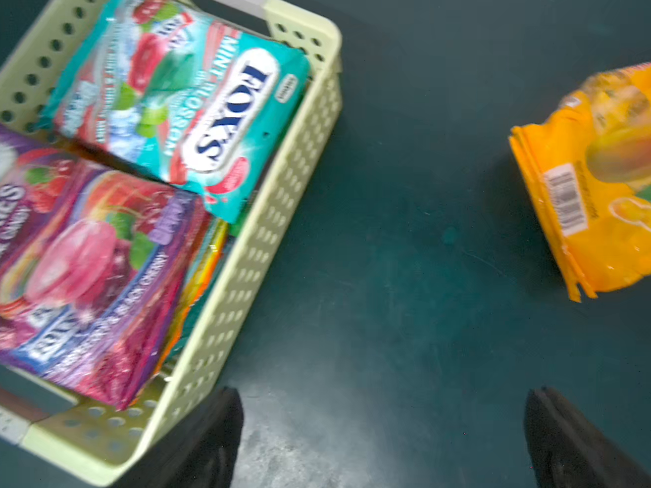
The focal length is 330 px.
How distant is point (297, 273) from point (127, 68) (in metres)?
0.20

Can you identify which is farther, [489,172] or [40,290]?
[489,172]

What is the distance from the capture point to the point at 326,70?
0.23m

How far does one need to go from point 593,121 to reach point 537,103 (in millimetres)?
70

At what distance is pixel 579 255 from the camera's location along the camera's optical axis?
220 mm

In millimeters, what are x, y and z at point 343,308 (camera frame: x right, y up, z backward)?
(17, -50, -286)

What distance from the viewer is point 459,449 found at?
255 millimetres

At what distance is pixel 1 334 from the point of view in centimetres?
23.4

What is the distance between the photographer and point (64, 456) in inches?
8.52

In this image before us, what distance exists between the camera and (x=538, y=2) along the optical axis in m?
0.31

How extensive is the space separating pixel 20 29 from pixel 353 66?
35.3 centimetres

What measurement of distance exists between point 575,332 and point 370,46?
12.24 inches

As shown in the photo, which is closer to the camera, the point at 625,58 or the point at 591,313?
the point at 591,313

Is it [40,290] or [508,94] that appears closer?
[40,290]

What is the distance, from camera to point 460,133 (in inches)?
11.59

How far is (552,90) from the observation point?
28.8 cm

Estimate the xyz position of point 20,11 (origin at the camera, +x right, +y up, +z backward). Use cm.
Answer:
(-31.9, 23.2, -39.2)
